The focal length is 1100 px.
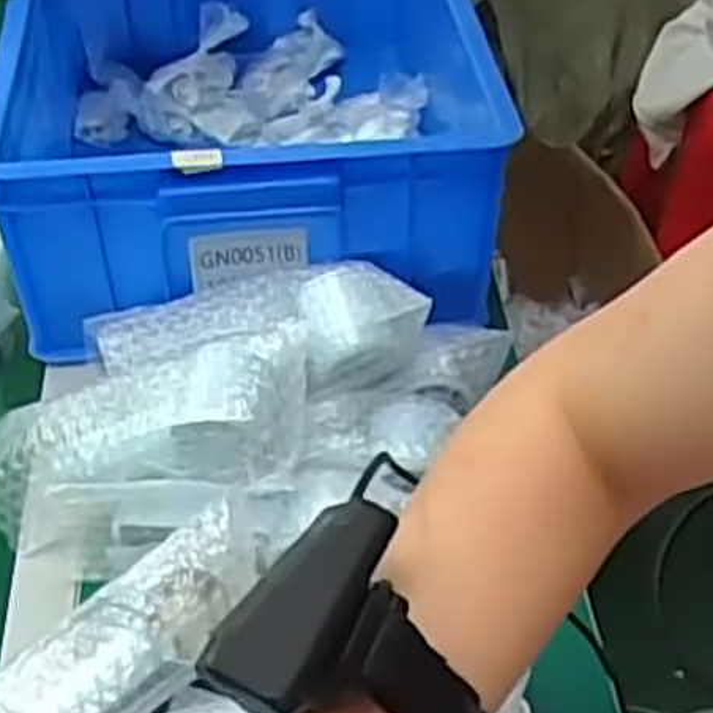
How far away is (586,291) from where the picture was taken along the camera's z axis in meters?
1.685

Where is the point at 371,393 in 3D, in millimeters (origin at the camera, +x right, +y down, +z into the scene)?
(9, 23, 667)

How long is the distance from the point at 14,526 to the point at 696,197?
1.166m

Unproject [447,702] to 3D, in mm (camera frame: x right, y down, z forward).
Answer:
(28, 105, 328)

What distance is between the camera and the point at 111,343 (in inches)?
27.82

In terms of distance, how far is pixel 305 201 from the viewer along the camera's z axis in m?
0.707

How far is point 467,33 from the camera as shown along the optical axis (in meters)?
0.844

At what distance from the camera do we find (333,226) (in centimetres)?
73.0

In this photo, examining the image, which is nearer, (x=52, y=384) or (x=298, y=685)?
(x=298, y=685)

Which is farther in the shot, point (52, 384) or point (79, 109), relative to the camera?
point (79, 109)

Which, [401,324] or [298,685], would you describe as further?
[401,324]

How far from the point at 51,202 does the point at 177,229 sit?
80 mm

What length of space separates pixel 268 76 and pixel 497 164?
390 millimetres

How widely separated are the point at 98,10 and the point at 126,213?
322 millimetres

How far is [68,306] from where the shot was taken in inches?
29.81

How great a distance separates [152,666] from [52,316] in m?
0.316

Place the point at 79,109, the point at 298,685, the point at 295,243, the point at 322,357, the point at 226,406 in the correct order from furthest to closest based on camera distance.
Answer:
the point at 79,109, the point at 295,243, the point at 322,357, the point at 226,406, the point at 298,685

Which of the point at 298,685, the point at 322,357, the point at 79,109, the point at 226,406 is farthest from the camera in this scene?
the point at 79,109

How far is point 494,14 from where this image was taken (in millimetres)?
1959

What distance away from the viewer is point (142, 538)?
2.064 feet

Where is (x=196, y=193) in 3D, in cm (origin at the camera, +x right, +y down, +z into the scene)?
(-10.0, -10.0, 69.2)

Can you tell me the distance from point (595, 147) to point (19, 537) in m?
1.352

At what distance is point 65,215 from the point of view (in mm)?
700
